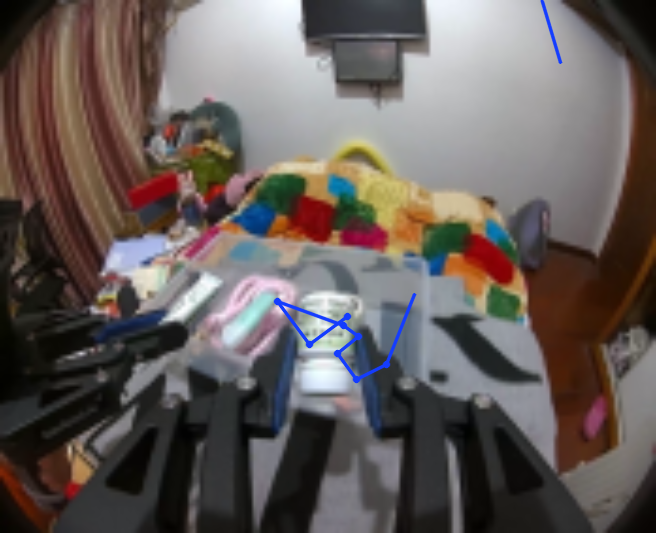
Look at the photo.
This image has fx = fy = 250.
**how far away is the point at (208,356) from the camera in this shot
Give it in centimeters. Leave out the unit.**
20.9

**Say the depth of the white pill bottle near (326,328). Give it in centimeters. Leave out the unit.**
11.4

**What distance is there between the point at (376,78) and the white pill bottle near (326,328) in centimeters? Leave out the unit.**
155.3

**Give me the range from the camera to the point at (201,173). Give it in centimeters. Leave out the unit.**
143.8

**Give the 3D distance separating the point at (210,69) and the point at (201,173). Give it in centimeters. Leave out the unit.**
89.0

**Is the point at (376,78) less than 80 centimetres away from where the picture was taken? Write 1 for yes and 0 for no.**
0

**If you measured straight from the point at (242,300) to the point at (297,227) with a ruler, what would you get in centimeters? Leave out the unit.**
48.4

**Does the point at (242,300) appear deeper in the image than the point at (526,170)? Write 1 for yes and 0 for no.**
0

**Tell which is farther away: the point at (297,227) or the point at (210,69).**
point at (210,69)

